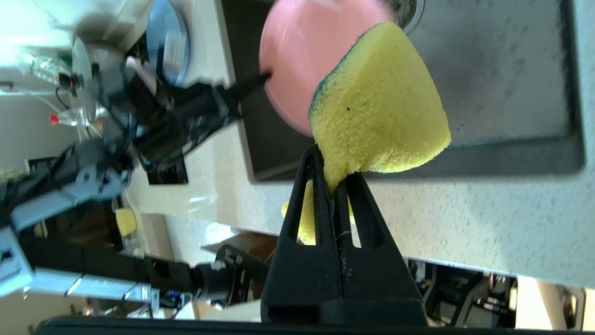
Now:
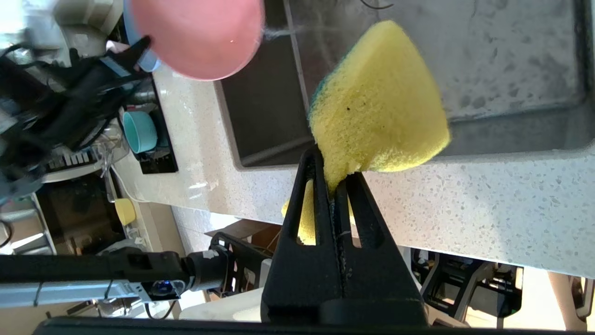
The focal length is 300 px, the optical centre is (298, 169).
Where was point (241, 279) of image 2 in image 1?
[247, 291]
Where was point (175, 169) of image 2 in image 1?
[184, 181]
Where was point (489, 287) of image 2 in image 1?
[484, 308]
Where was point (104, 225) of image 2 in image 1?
[101, 235]
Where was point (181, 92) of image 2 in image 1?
hidden
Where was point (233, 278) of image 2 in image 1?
[239, 289]
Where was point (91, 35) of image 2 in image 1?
[111, 50]
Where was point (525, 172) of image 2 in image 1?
[525, 193]
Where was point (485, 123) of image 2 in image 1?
[485, 149]
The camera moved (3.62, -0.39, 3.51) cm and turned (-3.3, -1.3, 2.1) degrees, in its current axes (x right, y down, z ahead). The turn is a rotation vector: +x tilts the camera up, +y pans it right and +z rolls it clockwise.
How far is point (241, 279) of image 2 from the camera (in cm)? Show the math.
In image 1: (247, 291)
Lens distortion: small
Without the rotation = (247, 291) rotated by (3.3, 1.3, -2.1) degrees = (259, 273)
Shift in x = 259 - 241 = 18 px
Pixels from centre = 259 - 298 = -39 px
Depth = (focal length * move right - pixels from centre * move ahead) / shift = (300 * 3.62 - (-39) * 3.51) / 18 = (1086 - (-136.89)) / 18 = 1222.89 / 18 = 67.9 cm
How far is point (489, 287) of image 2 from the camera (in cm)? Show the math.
In image 1: (484, 308)
Lens distortion: small
Without the rotation = (484, 308) rotated by (3.3, 1.3, -2.1) degrees = (494, 282)
Shift in x = 494 - 489 = 5 px, too small to triangulate
Estimated depth ~ 100.5 cm
